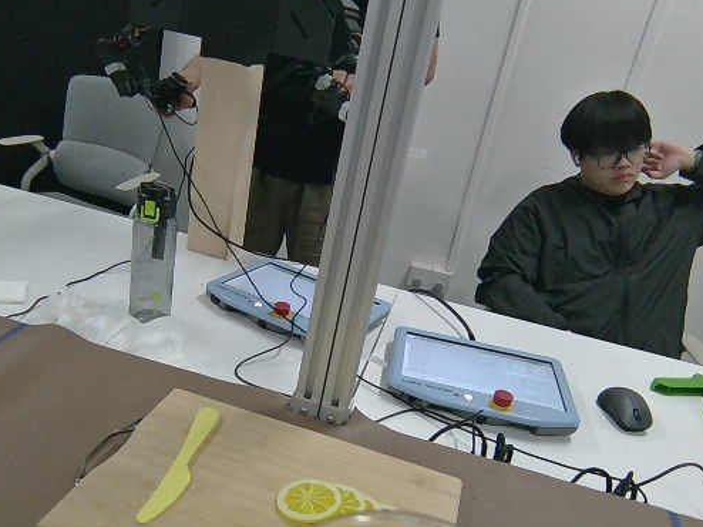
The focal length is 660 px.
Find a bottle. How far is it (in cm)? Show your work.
Position in the image: (155, 211)
Edges: (151, 318), (156, 183)
Size in pixels = √((156 - 151)² + (318 - 183)²) = 135 px
Physical size ≈ 22.2 cm
Distance = focal length × physical size / size in pixels = 660 × 22.2 / 135 = 108.5 cm
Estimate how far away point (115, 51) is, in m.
1.372
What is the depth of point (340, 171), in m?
0.636
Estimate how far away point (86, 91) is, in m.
2.421
